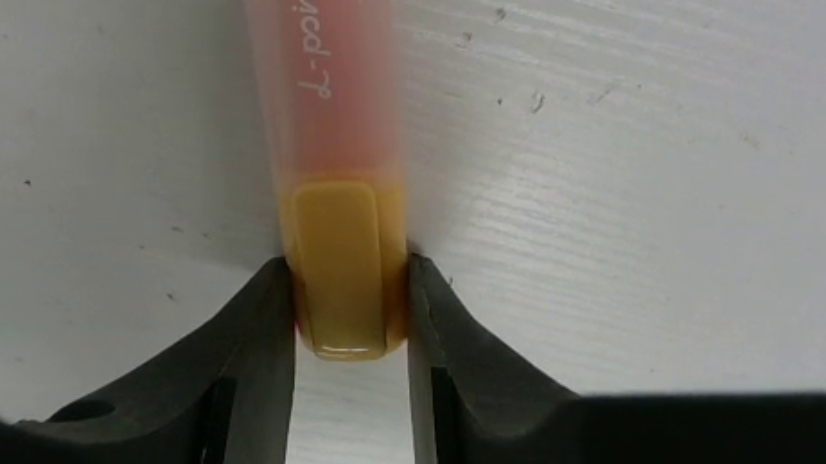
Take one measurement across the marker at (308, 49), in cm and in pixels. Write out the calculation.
True span ≈ 2.4 cm
Edge pixels: (254, 55), (392, 41)
Apparent span = √((392 − 254)² + (55 − 41)²) = 139 px
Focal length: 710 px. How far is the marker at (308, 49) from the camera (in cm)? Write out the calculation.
Depth = focal length × true span / apparent span = 710 × 2.4 / 139 = 12.3 cm
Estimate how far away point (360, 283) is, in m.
0.14
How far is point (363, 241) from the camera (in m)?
0.13
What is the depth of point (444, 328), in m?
0.10
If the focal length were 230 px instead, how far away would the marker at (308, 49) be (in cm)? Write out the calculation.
Depth = focal length × true span / apparent span = 230 × 2.4 / 139 = 4.0 cm
